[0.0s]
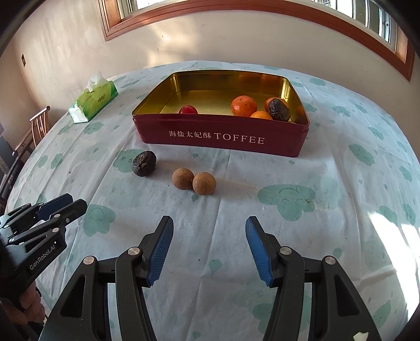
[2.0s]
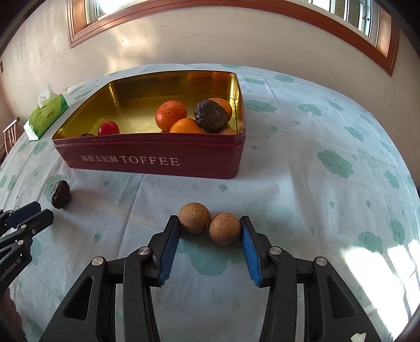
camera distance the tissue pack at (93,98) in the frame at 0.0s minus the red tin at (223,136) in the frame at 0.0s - 4.3 inches
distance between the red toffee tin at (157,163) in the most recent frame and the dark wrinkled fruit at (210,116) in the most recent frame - 2.7 inches
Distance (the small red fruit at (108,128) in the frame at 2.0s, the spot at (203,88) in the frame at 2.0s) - 6.5 inches
